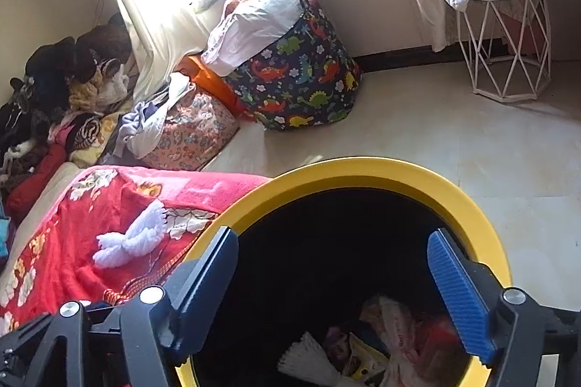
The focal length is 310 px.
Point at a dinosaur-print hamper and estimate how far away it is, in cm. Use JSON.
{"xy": [303, 80], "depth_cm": 116.7}
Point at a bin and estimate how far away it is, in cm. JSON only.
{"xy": [336, 233], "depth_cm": 30.4}
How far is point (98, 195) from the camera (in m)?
0.487
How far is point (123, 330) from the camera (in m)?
0.054
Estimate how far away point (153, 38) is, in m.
1.492
